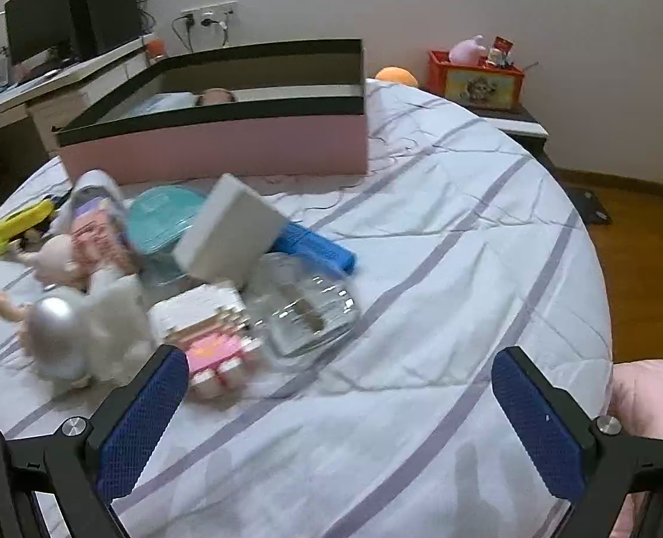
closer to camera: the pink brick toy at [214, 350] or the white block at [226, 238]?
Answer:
It looks like the pink brick toy is nearer.
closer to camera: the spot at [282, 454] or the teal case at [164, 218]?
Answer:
It looks like the spot at [282, 454] is nearer.
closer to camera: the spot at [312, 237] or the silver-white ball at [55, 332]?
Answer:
It looks like the silver-white ball at [55, 332] is nearer.
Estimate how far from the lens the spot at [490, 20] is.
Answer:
That's 104.1 centimeters.
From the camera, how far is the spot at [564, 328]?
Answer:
I'd say 15.0 centimeters.
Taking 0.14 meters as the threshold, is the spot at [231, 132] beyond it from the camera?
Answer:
Yes
